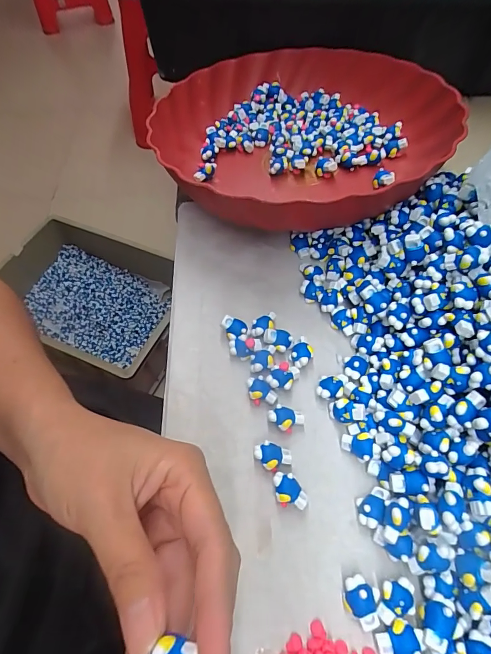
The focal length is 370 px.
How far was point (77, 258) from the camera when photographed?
3.894 feet

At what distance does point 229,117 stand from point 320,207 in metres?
0.199

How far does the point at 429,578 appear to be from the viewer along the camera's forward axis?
184 millimetres

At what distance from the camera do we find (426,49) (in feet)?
1.258

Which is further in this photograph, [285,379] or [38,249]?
[38,249]

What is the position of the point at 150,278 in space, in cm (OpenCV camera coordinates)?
(-29.2, -15.1, 115.3)

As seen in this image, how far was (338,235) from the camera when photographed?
293mm

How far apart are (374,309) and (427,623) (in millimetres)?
165

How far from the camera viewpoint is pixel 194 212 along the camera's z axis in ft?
1.063

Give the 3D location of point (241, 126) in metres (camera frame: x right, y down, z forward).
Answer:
(-0.004, -0.194, 0.363)

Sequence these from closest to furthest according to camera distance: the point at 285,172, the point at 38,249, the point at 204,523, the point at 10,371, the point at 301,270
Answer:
the point at 204,523 < the point at 10,371 < the point at 301,270 < the point at 285,172 < the point at 38,249

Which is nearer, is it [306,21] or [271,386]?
[271,386]

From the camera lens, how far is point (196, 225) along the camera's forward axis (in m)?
0.323

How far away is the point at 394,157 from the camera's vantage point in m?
0.325

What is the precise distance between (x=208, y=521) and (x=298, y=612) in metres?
0.086

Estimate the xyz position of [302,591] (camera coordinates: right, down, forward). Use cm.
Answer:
(2.9, 13.5, 19.1)

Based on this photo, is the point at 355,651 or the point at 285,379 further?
the point at 285,379

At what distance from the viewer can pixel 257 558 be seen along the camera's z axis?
0.198 metres

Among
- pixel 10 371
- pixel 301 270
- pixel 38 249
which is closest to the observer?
pixel 10 371

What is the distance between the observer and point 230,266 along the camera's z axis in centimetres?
30.3

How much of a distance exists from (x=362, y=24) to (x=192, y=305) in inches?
12.25

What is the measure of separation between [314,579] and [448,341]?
150mm

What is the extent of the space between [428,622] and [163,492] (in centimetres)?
13.6
